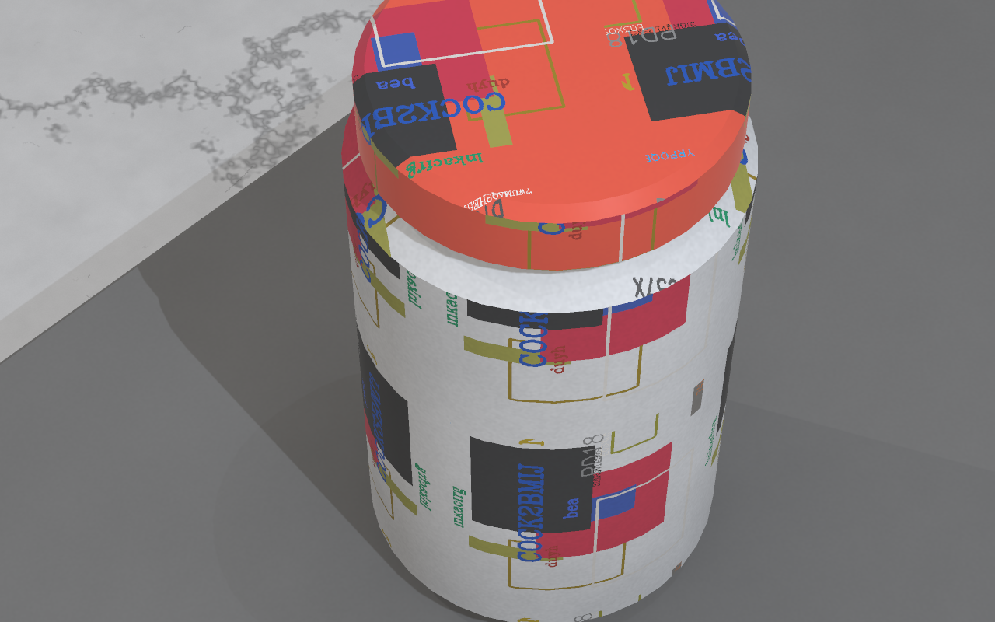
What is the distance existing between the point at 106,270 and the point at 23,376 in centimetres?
104.8

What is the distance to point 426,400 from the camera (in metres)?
0.359

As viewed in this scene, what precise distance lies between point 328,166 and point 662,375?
6.06 inches

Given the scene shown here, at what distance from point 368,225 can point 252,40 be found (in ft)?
4.278

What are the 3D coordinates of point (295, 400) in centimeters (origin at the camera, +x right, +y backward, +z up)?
(-4.2, -44.3, -1.8)

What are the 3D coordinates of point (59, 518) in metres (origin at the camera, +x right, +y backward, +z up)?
(-0.087, -0.426, -0.041)

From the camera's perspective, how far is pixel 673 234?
0.328 meters

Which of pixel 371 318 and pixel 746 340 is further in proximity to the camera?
pixel 746 340

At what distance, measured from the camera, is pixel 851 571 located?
41.8 centimetres

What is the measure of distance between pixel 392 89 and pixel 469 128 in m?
0.014

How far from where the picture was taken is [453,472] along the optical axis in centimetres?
37.0

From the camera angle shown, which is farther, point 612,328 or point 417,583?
point 417,583

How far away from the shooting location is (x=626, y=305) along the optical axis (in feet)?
1.084

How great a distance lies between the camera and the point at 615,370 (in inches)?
13.51

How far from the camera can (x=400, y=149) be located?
323 mm

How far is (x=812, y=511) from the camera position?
0.426 meters

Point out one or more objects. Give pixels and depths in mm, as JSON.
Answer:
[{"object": "jar", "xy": [546, 289], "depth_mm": 328}]

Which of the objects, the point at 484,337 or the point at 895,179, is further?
the point at 895,179
